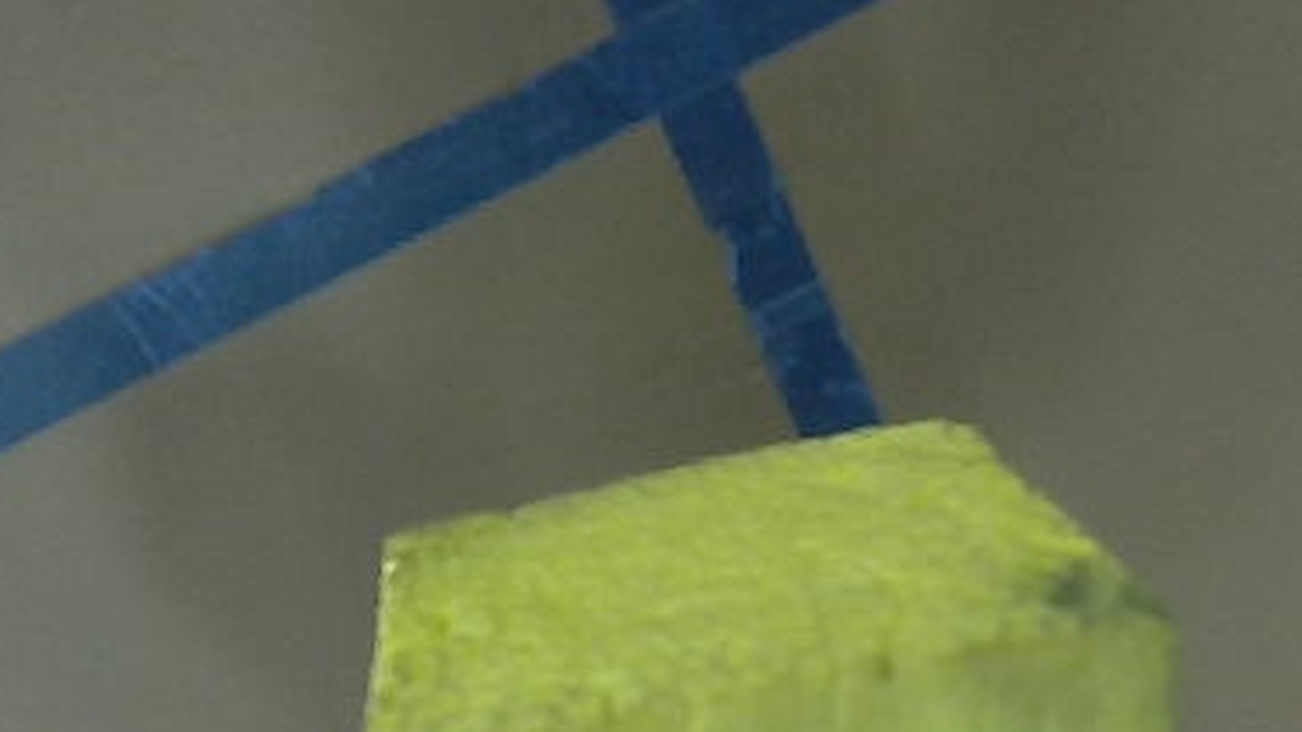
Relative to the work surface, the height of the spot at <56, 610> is 0.0 cm.
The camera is 18.1 cm above the work surface.
